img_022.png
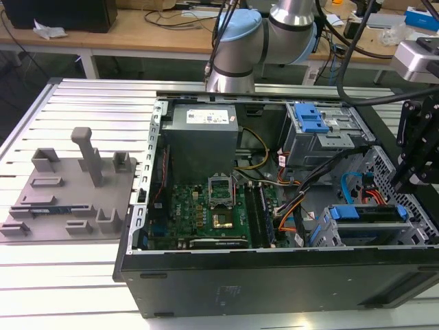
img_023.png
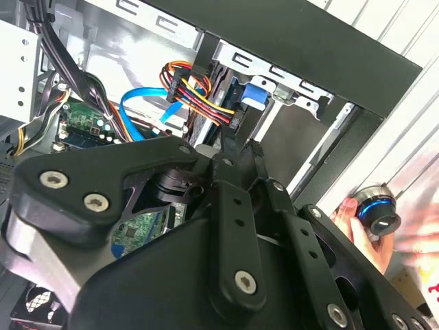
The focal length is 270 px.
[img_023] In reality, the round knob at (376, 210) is 6.2 cm wide.
